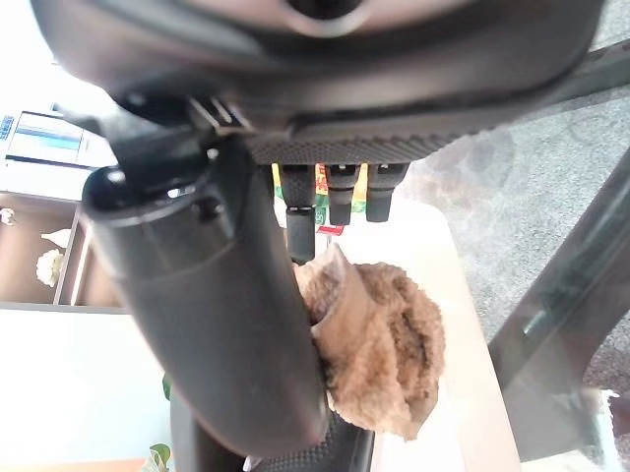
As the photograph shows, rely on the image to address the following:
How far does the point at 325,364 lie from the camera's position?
0.098 meters

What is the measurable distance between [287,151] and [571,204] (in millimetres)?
662

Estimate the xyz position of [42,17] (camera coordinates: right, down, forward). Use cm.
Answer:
(-3.7, -3.2, 4.0)

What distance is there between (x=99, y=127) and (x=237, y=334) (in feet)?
0.159

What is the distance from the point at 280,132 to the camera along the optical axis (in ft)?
0.200

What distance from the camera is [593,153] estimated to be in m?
0.518

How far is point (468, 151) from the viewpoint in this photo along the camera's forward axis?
0.794 meters

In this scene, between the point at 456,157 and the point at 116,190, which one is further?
the point at 456,157

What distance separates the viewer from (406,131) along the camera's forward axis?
0.202 feet

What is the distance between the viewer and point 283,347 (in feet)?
0.259

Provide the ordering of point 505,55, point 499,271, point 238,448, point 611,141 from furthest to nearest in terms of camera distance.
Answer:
point 499,271, point 611,141, point 238,448, point 505,55

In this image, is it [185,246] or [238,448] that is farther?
[238,448]

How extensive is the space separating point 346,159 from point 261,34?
0.042 metres

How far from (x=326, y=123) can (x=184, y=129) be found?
26 millimetres

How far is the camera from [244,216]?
6.2 centimetres

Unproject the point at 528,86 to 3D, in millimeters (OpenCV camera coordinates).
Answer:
(36, -27, 50)

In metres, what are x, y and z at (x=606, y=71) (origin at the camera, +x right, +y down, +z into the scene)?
(0.492, -0.293, 0.490)

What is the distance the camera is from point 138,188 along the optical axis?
0.184 feet

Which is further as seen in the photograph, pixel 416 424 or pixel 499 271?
pixel 499 271

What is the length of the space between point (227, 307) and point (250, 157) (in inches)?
1.33

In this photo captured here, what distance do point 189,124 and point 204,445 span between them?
17.3 cm

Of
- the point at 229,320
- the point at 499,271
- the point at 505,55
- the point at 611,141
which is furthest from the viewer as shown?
the point at 499,271

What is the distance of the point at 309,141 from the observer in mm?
67
